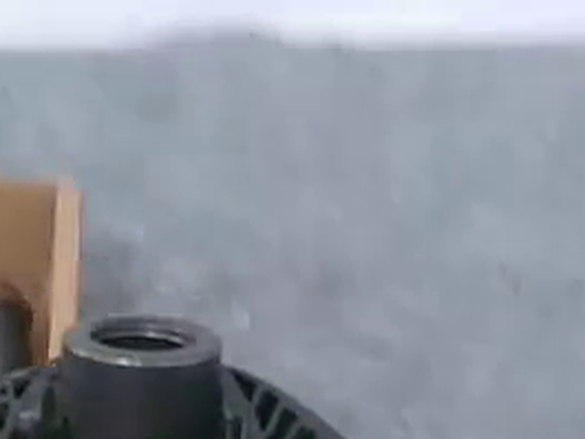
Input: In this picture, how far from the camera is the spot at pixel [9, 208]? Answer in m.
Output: 0.28 m
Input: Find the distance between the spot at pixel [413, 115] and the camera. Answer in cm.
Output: 43 cm
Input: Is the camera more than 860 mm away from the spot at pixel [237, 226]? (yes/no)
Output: No
